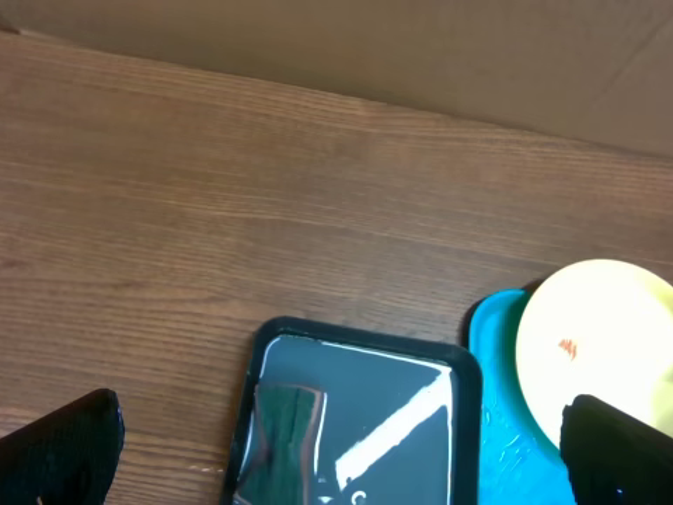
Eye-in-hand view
The spot at pixel (0, 169) and the spot at pixel (48, 399): which one is nearer to the camera?
Answer: The spot at pixel (48, 399)
Tell me the distance from the viewpoint to the spot at pixel (663, 86). In cm, please.
Answer: 44.6 cm
Who's farther from the camera here, the spot at pixel (16, 473) or the spot at pixel (98, 171)?
Answer: The spot at pixel (98, 171)
camera to the spot at pixel (483, 100) distance pls
In cm, please.
Answer: 49.9 cm
Distance of the spot at pixel (140, 155) from the lens (cm)?
Answer: 46.0 cm
If I drew a straight line from the spot at pixel (0, 169) to the spot at pixel (48, 399), how long would it be (cm)?
Answer: 23.0 cm
Now find how far the spot at pixel (483, 100) is from the spot at pixel (16, 473). In cm, please.
Answer: 52.1 cm
